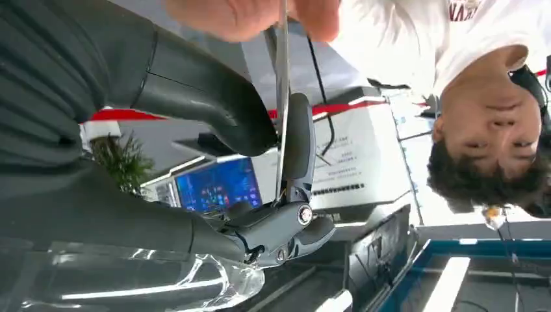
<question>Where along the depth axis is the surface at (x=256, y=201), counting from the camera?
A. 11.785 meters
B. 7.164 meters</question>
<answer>B</answer>
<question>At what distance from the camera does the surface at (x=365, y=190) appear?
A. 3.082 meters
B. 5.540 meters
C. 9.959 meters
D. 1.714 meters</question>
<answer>B</answer>
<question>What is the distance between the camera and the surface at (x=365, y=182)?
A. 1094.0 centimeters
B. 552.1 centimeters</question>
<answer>B</answer>
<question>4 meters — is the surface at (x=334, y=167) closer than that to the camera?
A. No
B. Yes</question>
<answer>A</answer>
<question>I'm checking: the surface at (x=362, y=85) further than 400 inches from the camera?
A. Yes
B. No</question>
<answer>B</answer>
